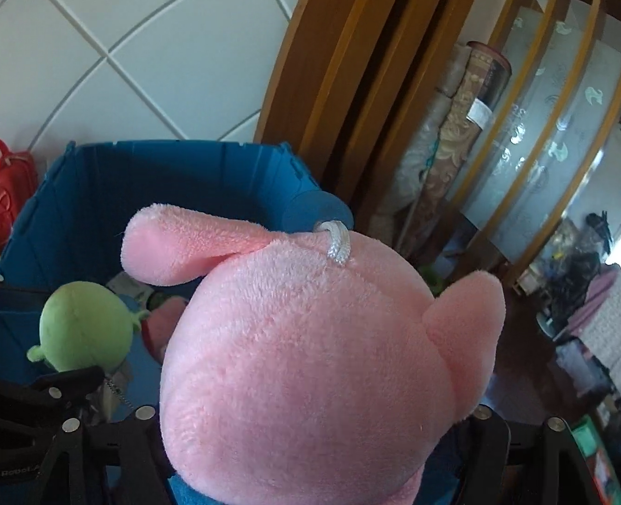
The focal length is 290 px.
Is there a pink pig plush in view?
Yes.
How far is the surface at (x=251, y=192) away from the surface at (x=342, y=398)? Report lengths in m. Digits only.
0.521
